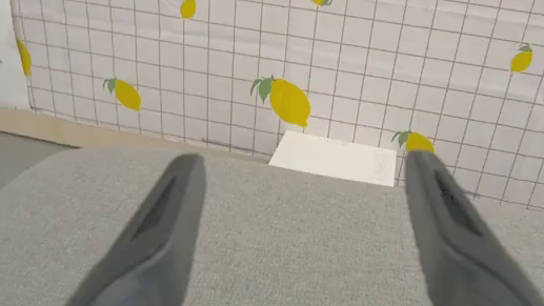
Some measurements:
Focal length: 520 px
**Question:** What is the distance between the camera and the spot at (209, 122)?
a. 506 millimetres b. 119 millimetres c. 1043 millimetres d. 245 millimetres
**Answer:** c. 1043 millimetres

**Question:** The spot at (367, 267) or the spot at (455, 42), which one's closer?
a. the spot at (367, 267) b. the spot at (455, 42)
**Answer:** a. the spot at (367, 267)

**Question:** From where this photo was taken, how far away is the spot at (117, 282)?
a. 27 millimetres b. 46 millimetres c. 16 millimetres d. 79 millimetres
**Answer:** d. 79 millimetres

**Question:** What's the camera's distance to the spot at (223, 101)?
a. 471 millimetres b. 691 millimetres c. 1013 millimetres d. 321 millimetres
**Answer:** c. 1013 millimetres

**Question:** How far from the spot at (272, 73) is the spot at (367, 267)?
a. 927 millimetres b. 650 millimetres
**Answer:** b. 650 millimetres

**Question:** Tell me the distance from the camera to the spot at (180, 100).
a. 313 millimetres b. 569 millimetres c. 1033 millimetres d. 1877 millimetres
**Answer:** c. 1033 millimetres

**Question:** Less than 580 millimetres between the lens and the spot at (272, 73)?
a. No b. Yes
**Answer:** a. No

**Question:** Length of the straight line joining the spot at (117, 282) and the spot at (180, 100)?
a. 976 millimetres b. 2096 millimetres c. 454 millimetres d. 212 millimetres
**Answer:** a. 976 millimetres

